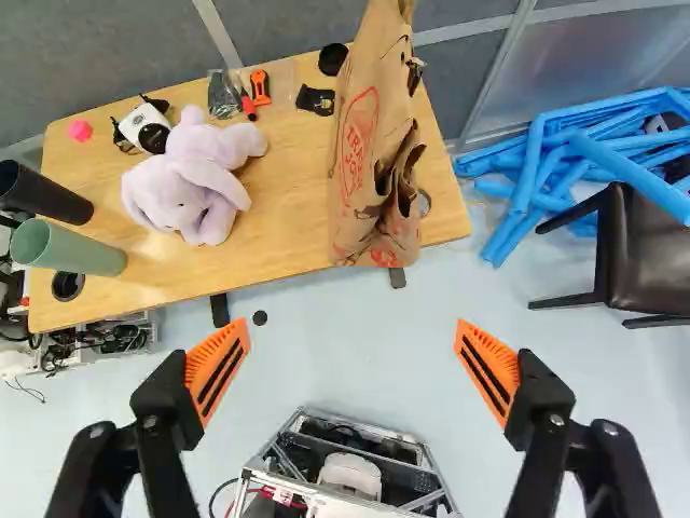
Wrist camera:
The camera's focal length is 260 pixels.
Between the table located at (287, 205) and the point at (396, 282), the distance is 74.6 centimetres.
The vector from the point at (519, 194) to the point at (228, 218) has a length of 108.7 centimetres.
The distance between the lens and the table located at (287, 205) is 59.8 centimetres.
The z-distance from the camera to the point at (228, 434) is 114.8 centimetres.
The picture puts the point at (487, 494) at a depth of 103.8 centimetres.
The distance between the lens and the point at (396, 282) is 122.2 centimetres.
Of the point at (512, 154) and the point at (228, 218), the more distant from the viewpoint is the point at (512, 154).
